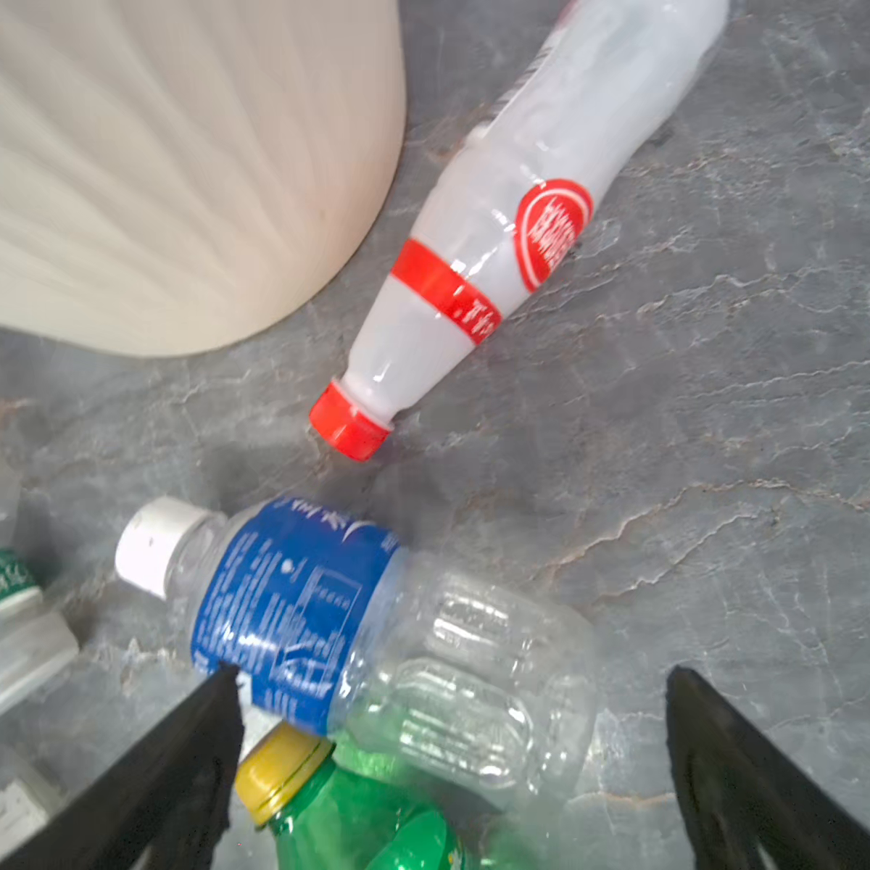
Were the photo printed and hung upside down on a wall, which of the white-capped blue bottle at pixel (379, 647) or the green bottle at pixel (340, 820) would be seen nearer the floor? the white-capped blue bottle
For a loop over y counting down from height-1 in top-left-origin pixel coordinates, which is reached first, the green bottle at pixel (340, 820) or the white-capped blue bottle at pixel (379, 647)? the green bottle
